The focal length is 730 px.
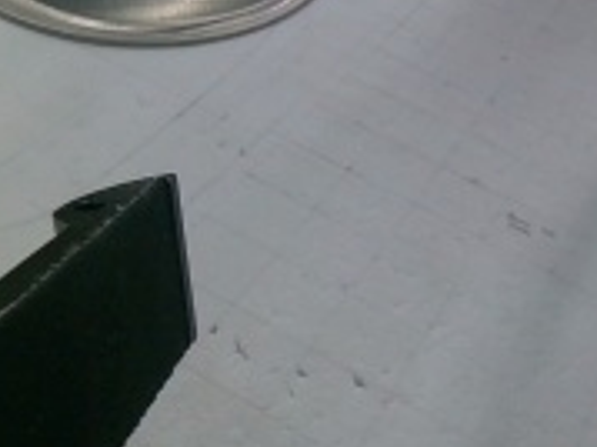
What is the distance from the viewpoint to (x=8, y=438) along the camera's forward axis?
0.069 metres

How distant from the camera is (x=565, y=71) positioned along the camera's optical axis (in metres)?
0.273

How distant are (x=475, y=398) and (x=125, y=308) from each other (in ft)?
0.409

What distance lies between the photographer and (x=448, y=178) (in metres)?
0.234

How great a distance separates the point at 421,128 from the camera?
0.814 feet

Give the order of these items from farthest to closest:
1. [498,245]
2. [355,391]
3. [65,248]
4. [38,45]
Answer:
[38,45] → [498,245] → [355,391] → [65,248]

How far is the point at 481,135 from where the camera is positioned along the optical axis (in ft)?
0.811

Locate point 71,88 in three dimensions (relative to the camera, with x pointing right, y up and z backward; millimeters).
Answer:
(-70, 44, -251)

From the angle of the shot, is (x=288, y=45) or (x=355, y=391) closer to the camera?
(x=355, y=391)

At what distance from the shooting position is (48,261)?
0.248 feet

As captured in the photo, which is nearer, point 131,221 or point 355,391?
point 131,221

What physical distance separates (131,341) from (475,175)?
0.170 meters

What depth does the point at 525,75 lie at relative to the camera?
10.64 inches

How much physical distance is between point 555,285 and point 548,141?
0.207ft

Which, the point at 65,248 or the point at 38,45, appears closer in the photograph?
the point at 65,248

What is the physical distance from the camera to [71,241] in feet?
0.259

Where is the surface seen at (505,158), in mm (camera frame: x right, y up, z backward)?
(71, 22, -241)

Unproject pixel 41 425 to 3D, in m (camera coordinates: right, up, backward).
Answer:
(-0.022, -0.018, -0.073)

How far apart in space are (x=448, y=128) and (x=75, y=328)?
0.191 metres

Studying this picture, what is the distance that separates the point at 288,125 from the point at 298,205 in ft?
0.113

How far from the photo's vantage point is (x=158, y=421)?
0.597 ft

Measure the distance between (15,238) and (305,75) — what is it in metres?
0.106

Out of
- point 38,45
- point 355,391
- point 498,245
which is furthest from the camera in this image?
point 38,45
